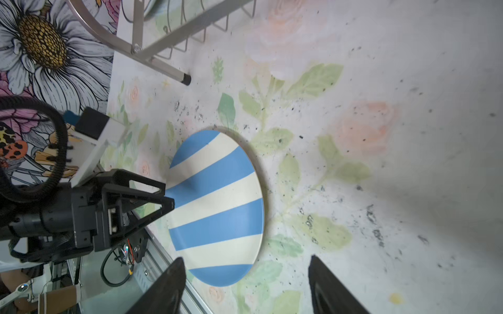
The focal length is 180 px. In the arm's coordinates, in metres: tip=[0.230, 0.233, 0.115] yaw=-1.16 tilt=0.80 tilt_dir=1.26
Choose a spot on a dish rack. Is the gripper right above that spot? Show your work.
Dish rack: at (145, 55)
Spot straight below the gripper: (307, 222)
Gap right in the picture ≈ -0.165 m
Gap up in the picture ≈ 0.181 m
Picture right, in the arm's axes = (cos(yaw), sin(yaw)) = (cos(-1.16), sin(-1.16)) = (0.399, -0.917)
Picture up, in the arm's axes = (-sin(yaw), cos(yaw)) = (0.917, 0.399)
Move = gap right × picture right + gap up × picture up = -0.165 × (0.399, -0.917) + 0.181 × (0.917, 0.399) = (0.100, 0.224) m
Goal = tip + move = (0.230, 0.233) + (0.100, 0.224) = (0.330, 0.457) m
Distance to move = √(0.100² + 0.224²) = 0.245 m
Lined up (within 0.02 m)? 0.245 ≥ 0.02, so no
